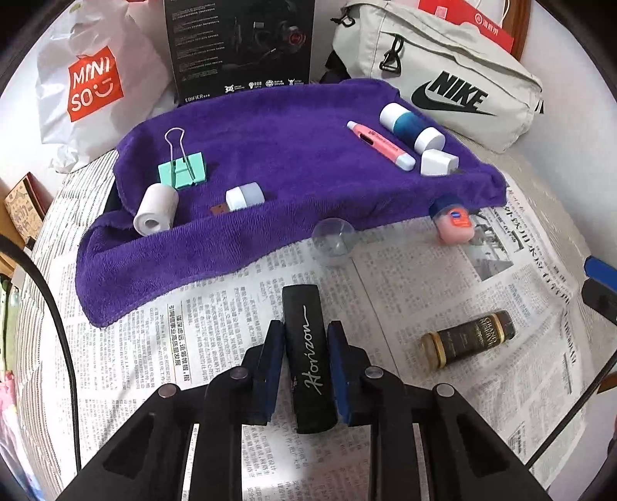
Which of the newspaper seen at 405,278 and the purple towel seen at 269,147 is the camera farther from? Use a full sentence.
Of the two, the newspaper seen at 405,278 and the purple towel seen at 269,147, the farther is the purple towel.
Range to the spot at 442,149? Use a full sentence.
The spot at 442,149 lies at roughly 8.0 inches from the camera.
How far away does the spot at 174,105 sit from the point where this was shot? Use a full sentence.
From where the picture was taken, the spot at 174,105 is about 10.4 inches away.
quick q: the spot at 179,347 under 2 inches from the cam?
no
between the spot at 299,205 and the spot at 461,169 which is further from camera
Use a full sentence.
Between the spot at 461,169 and the spot at 299,205, the one that lies farther from the camera is the spot at 461,169.
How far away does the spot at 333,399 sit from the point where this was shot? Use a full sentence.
The camera sees the spot at 333,399 at a depth of 3.9 inches.
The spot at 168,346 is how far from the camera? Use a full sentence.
From the viewpoint of this photo, the spot at 168,346 is 4.7 inches away.
